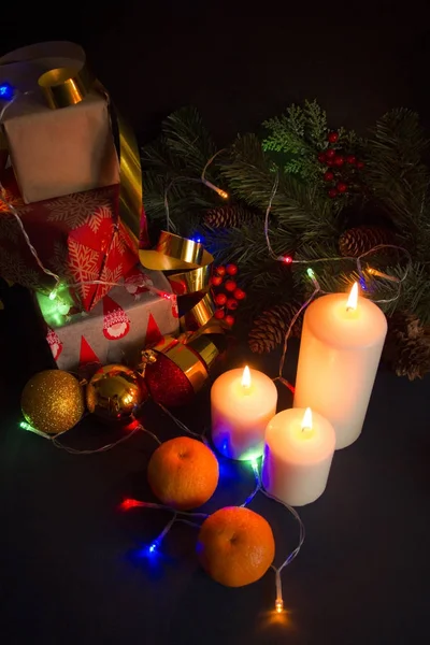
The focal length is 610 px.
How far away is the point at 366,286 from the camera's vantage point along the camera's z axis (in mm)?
907

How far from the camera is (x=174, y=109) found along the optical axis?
106 cm

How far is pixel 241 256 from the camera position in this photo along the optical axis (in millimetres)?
1067

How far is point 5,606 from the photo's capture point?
0.74 m

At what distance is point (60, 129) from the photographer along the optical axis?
32.5 inches

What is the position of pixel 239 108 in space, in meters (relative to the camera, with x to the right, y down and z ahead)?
(0.04, -0.37, 1.05)

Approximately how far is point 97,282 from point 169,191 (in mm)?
263

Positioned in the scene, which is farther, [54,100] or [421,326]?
[421,326]

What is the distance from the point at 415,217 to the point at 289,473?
44 cm

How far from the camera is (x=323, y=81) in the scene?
1.01m

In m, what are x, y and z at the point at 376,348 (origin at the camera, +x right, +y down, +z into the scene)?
(0.21, 0.03, 0.79)

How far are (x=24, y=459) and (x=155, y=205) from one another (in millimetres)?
476

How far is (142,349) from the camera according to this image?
1.01 meters

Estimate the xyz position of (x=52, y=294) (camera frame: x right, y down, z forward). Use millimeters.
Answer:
(-242, -42, 906)

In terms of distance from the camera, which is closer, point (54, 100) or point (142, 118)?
point (54, 100)

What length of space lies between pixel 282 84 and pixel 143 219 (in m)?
0.33

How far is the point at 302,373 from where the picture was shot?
865mm

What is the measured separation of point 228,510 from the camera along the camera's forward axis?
2.48ft

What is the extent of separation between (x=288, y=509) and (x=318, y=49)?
71 cm

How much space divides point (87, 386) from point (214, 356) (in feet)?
0.66

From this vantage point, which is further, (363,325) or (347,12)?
(347,12)
